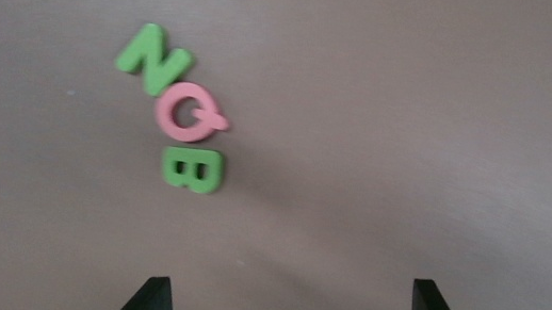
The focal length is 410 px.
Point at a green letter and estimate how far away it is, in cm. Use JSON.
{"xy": [145, 50], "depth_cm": 22.4}
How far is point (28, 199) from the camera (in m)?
0.236
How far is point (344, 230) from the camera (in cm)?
24.7
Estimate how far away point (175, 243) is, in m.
0.243
